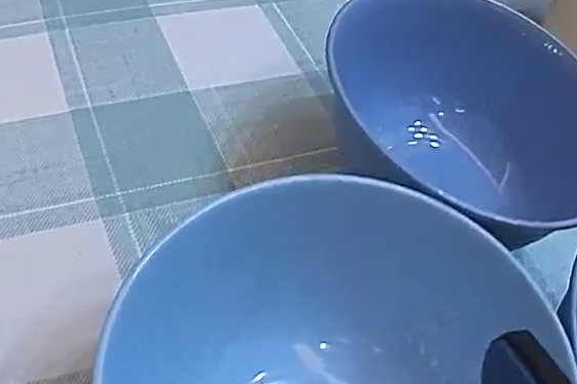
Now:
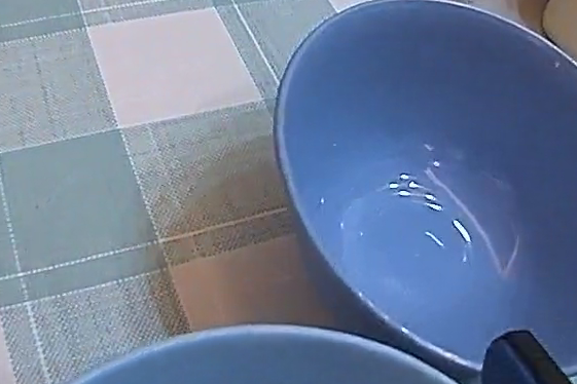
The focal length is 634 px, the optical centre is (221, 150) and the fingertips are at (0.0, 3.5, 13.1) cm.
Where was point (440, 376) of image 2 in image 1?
[470, 222]
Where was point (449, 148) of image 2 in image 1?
[455, 103]
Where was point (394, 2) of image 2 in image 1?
out of view
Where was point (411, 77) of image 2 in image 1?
[430, 44]
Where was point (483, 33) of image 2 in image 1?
[486, 13]
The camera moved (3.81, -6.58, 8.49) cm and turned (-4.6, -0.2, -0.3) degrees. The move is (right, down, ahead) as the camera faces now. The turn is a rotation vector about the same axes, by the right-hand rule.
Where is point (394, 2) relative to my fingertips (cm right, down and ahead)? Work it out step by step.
Match in image 1: out of view, so can't triangulate
Depth by eye ~ 29.6 cm
Right of the camera ~ 8.5 cm
Down from the camera ~ -7.2 cm
Offset = (right, down, depth) - fingertips = (8.5, -7.2, 29.6) - (0.0, 3.5, 13.1) = (8.5, -10.7, 16.5) cm
Between the fingers? no
